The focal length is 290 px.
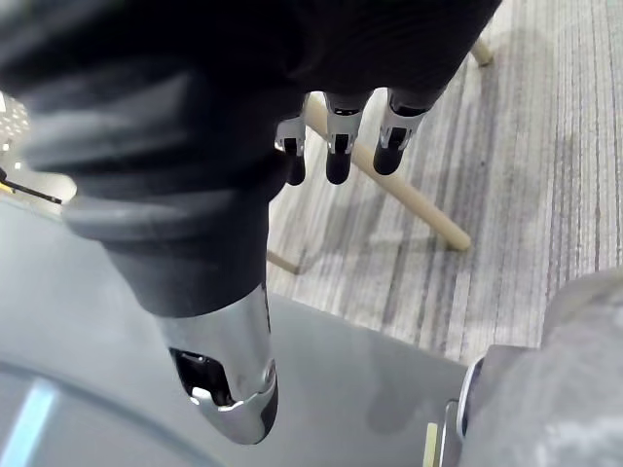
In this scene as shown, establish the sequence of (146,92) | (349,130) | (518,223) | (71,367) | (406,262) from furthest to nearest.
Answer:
(406,262) > (518,223) > (349,130) > (71,367) > (146,92)

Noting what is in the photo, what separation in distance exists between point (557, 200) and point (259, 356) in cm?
44.3

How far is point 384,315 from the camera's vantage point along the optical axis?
0.494m

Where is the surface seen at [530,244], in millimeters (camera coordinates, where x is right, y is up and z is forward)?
(279, -2, 363)

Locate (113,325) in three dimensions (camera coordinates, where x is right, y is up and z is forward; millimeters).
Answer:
(-71, -31, 110)

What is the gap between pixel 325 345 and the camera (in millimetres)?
168

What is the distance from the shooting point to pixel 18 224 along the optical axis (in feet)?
0.329

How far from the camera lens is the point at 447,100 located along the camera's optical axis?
58.9cm

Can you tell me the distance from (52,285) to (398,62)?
12.6cm

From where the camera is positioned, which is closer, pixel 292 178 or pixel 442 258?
pixel 292 178

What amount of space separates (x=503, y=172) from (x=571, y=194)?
0.096 metres

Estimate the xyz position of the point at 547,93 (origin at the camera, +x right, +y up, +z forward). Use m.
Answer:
(0.356, 0.218, 0.427)

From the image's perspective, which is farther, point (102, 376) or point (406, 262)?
point (406, 262)

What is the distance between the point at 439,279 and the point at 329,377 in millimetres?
334

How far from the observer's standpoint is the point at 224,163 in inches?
1.80

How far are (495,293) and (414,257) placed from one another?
142mm

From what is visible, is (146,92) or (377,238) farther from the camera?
(377,238)

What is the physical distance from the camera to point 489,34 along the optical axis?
22.32 inches

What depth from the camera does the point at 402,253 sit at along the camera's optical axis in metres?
0.520

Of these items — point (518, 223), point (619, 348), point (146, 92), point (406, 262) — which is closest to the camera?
point (146, 92)

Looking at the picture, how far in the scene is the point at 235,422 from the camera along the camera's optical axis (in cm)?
6.7

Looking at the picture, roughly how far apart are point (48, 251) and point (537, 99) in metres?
0.589

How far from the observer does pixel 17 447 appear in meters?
0.091
